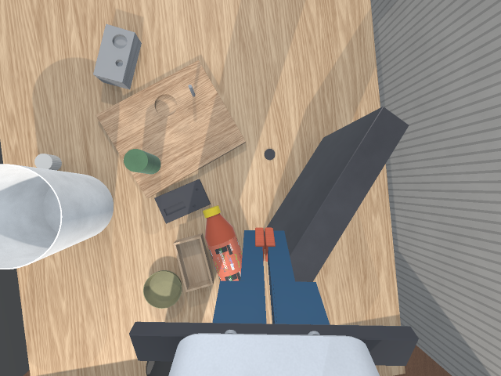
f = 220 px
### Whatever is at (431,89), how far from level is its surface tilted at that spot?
approximately 90°

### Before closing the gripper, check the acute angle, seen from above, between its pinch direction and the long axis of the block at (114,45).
approximately 77°

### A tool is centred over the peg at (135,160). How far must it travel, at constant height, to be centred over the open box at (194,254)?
approximately 7.8 inches

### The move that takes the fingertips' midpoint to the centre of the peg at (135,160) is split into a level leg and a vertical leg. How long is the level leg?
approximately 7.4 inches

